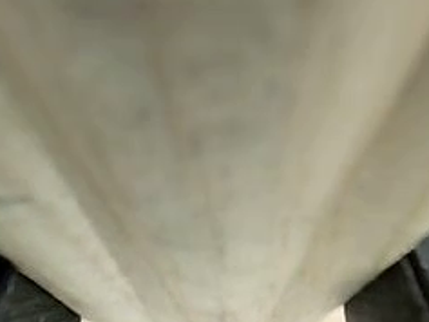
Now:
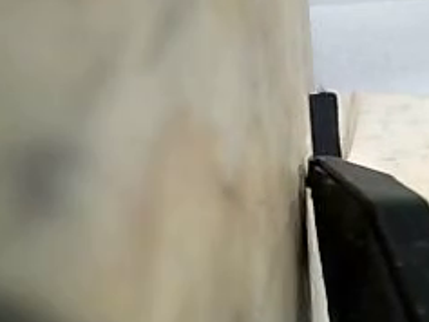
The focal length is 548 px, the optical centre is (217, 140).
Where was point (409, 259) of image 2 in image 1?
on the gripper
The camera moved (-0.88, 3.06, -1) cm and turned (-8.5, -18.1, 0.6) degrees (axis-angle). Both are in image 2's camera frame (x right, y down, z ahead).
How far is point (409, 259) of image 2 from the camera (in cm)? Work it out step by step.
In image 1: it moves with the camera, so can't triangulate
Depth: about 6.4 cm
